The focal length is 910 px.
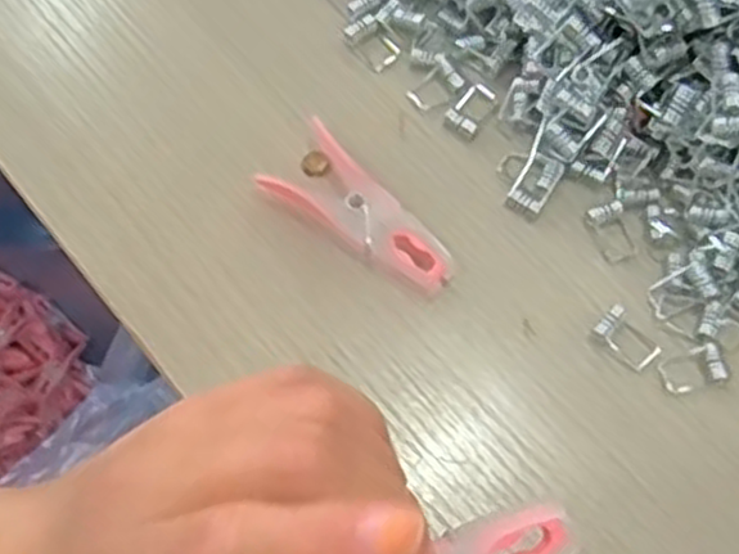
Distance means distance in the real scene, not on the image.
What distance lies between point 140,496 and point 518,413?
0.520 feet

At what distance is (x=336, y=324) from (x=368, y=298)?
15 millimetres

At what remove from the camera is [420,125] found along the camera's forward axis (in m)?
0.367

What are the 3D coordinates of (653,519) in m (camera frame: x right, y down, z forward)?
(0.095, 0.082, 0.307)

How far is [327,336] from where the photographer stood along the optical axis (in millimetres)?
324

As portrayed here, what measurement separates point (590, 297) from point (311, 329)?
10.4cm

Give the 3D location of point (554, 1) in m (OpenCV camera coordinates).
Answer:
(0.068, -0.101, 0.343)

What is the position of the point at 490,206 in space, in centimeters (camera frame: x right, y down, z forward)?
(4.6, -2.7, 35.1)

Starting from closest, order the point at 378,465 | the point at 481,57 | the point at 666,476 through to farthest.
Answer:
the point at 378,465
the point at 666,476
the point at 481,57

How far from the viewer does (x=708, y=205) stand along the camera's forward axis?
34.3 cm

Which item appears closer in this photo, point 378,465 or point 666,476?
point 378,465

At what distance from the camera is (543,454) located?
31.6cm

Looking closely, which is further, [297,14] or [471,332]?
[297,14]

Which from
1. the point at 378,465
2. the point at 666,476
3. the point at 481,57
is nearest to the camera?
the point at 378,465

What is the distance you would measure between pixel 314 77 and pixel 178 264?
9.7 centimetres

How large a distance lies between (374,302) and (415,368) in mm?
28

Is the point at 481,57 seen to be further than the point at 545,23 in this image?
Yes

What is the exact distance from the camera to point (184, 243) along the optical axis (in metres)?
0.341

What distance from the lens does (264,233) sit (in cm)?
34.1

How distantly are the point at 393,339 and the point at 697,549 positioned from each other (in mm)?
124

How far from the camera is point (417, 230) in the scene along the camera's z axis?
13.28 inches

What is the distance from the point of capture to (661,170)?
0.357 metres

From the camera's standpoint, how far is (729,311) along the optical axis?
1.104 feet
